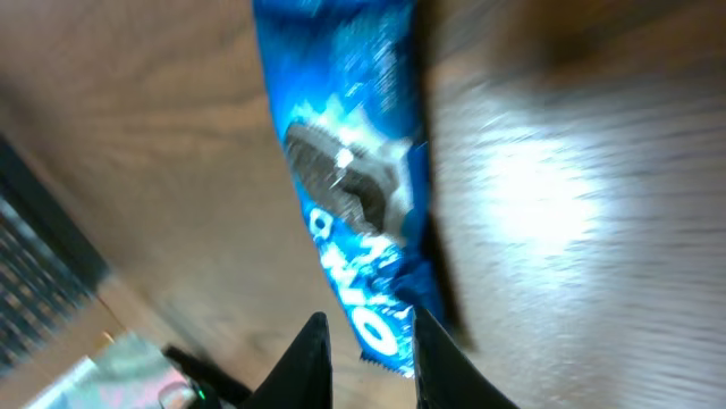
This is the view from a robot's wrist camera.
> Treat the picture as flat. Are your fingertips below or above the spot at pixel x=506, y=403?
above
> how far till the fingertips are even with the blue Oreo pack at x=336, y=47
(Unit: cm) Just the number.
4.0
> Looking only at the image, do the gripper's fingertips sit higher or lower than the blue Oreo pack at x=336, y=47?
lower
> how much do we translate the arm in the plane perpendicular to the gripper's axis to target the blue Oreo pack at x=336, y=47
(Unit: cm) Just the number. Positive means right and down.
(-0.7, -6.8)
